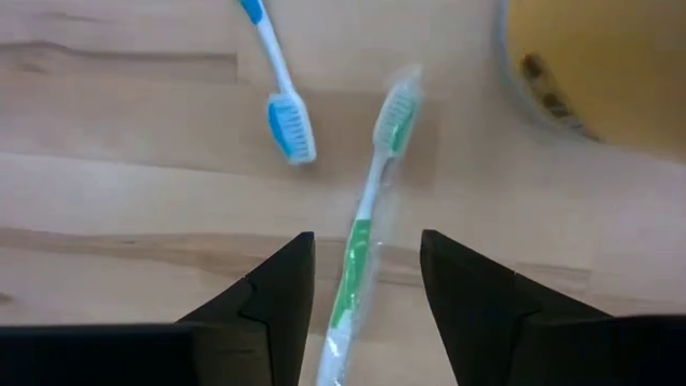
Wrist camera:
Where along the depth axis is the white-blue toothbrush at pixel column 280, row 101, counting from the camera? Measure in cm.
About 15.6 cm from the camera.

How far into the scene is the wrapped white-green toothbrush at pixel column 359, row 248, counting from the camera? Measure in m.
It's roughly 0.182 m from the lens.

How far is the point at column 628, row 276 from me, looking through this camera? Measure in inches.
It's 6.8 in away.

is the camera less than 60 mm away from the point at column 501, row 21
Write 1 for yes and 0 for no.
0

